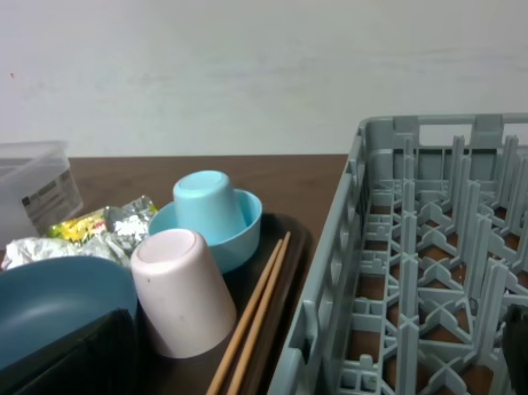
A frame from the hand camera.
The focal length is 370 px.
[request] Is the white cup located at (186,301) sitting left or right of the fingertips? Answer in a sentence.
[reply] In this image, the white cup located at (186,301) sits on the gripper's left.
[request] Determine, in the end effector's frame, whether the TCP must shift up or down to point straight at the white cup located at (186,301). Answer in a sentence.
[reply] For pointing at the white cup located at (186,301), the required vertical shift in the gripper's own frame is down.
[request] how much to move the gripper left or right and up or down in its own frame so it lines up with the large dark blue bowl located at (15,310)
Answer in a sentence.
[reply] The in-plane displacement from the gripper axis to the large dark blue bowl located at (15,310) amounts to 10.6 inches to the left and 6.1 inches down.
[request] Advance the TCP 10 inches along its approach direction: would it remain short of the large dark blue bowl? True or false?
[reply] false
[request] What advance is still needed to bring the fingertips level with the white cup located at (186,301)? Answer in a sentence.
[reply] The along-axis distance from the fingertips to the white cup located at (186,301) works out to 5.7 inches.
